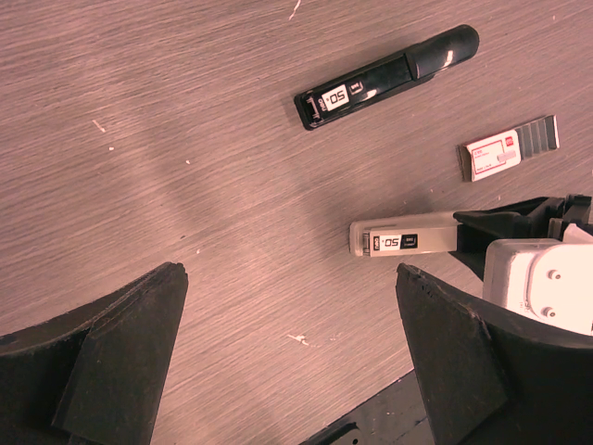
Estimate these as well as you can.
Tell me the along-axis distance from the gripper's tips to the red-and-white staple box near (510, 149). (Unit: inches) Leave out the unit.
8.9
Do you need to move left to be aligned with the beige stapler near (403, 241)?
no
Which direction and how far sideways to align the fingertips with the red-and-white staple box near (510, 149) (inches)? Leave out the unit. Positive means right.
9.2
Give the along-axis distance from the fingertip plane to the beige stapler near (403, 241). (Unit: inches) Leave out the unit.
4.4
